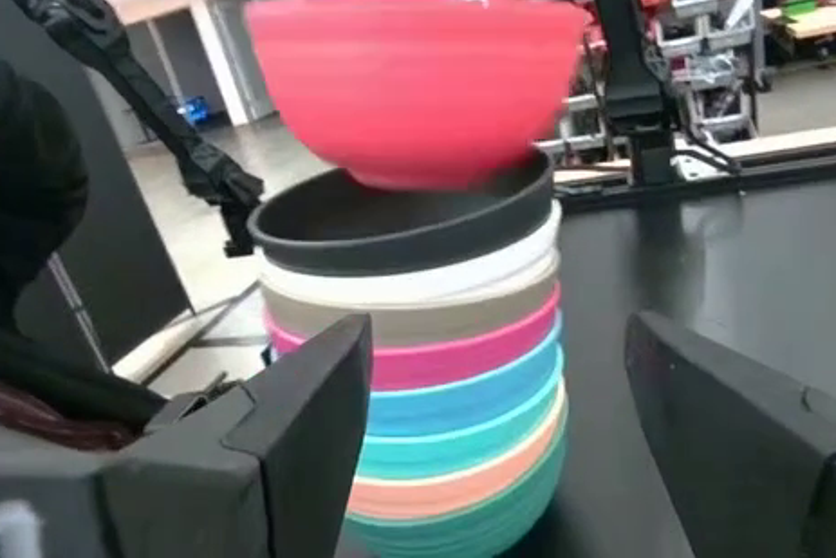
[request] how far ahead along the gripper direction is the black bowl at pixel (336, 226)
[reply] About 20.0 cm along the axis.
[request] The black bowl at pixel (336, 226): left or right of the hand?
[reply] The answer is left.
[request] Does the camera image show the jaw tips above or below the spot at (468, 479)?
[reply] In the camera image, the jaw tips are above the spot at (468, 479).
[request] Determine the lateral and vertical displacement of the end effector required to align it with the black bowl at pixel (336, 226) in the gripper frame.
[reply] It's 6.8 cm to the left and 5.0 cm down in the gripper's frame.
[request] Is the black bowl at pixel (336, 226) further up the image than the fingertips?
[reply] Yes.
